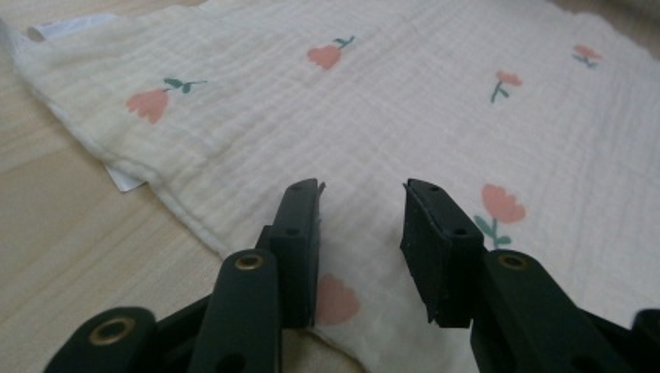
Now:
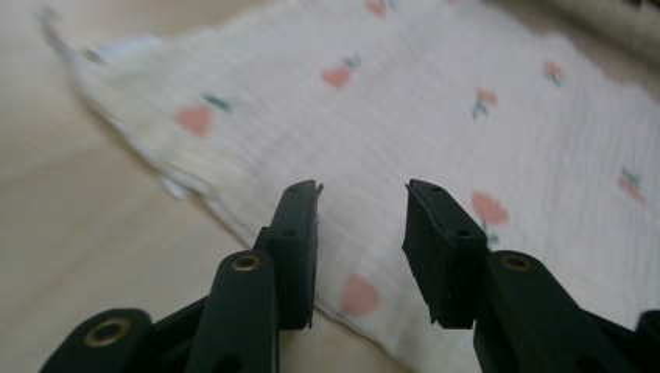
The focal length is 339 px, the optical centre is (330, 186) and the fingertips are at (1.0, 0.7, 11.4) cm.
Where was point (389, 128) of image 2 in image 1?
[387, 112]
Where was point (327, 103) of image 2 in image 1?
[311, 84]
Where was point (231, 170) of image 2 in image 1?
[188, 156]
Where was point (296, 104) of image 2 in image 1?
[274, 86]
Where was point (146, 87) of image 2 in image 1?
[94, 68]
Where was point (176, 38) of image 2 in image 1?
[137, 13]
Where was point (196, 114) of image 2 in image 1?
[153, 97]
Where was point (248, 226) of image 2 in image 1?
[203, 218]
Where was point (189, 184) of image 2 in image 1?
[136, 172]
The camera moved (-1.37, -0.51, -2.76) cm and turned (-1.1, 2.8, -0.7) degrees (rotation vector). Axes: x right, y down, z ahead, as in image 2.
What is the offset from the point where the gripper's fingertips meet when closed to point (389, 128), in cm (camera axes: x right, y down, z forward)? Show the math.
In image 1: (387, 112)
Lens distortion: small
Without the rotation = (387, 112) rotated by (1.1, -2.8, 0.7) degrees = (371, 106)
Parallax in y = 106 - 128 = -22 px
Pixels from centre = 106 - 186 = -80 px
Depth = (focal length * move down - pixels from centre * move ahead) / parallax = (339 * (-0.51) - (-80) * (-2.76)) / (-22) = (-172.89 - 220.8) / (-22) = -393.69 / (-22) = 17.9 cm
Right of the camera = (x - centre x) * depth / focal length = (389 - 330) * 17.9 / 339 = 3.1 cm
Down from the camera = (y - centre y) * depth / focal length = (128 - 186) * 17.9 / 339 = -3.1 cm
From the fingertips = (right, down, depth) - fingertips = (3.1, -3.1, 17.9) - (1.0, 0.7, 11.4) = (2.1, -3.8, 6.5) cm
Between the fingers? no
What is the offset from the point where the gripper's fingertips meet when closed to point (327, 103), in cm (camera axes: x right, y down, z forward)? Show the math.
In image 1: (311, 84)
Lens distortion: small
Without the rotation = (311, 84) rotated by (1.1, -2.8, 0.7) degrees = (295, 76)
Parallax in x = 295 - 327 = -32 px
Pixels from centre = 295 - 330 = -35 px
Depth = (focal length * move right - pixels from centre * move ahead) / parallax = (339 * (-1.37) - (-35) * (-2.76)) / (-32) = (-464.43 - 96.6) / (-32) = -561.03 / (-32) = 17.5 cm
Right of the camera = (x - centre x) * depth / focal length = (327 - 330) * 17.5 / 339 = -0.2 cm
Down from the camera = (y - centre y) * depth / focal length = (103 - 186) * 17.5 / 339 = -4.3 cm
From the fingertips = (right, down, depth) - fingertips = (-0.2, -4.3, 17.5) - (1.0, 0.7, 11.4) = (-1.2, -5.0, 6.1) cm
Between the fingers? no
